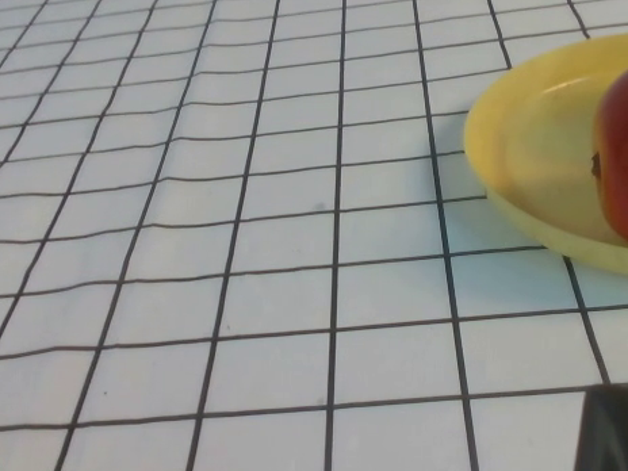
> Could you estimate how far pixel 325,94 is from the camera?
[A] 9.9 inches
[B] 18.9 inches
[B]
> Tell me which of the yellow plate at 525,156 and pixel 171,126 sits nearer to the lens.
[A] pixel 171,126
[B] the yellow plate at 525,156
[B]
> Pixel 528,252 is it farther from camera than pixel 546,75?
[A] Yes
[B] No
[B]
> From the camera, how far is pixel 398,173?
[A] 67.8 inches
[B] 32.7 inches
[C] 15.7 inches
[C]
